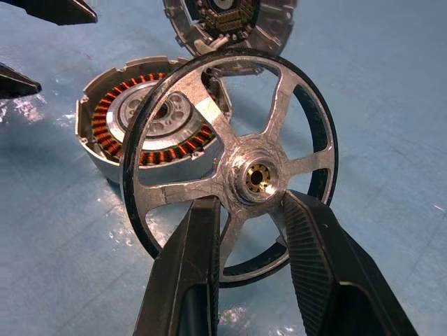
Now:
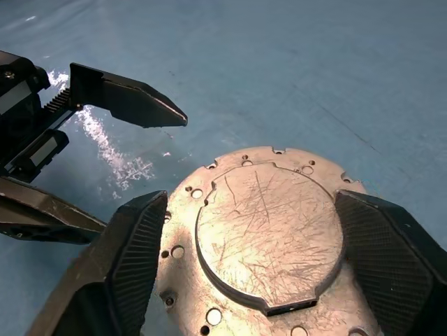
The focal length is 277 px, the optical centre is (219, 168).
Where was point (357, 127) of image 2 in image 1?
hidden
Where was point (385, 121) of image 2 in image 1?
hidden
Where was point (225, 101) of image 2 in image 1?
[139, 32]
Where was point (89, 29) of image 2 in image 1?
out of view
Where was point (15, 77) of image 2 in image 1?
out of view
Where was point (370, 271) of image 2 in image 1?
on the gripper
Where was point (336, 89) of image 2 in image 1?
hidden
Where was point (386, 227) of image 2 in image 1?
on the gripper
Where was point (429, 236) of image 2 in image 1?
on the gripper
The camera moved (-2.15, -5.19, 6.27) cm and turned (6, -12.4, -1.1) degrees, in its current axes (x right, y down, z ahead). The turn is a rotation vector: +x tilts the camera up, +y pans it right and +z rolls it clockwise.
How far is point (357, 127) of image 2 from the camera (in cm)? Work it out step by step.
In image 1: hidden, so can't triangulate
Depth ≈ 20.1 cm
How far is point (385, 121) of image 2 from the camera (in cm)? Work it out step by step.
In image 1: hidden, so can't triangulate
Depth ≈ 19.9 cm
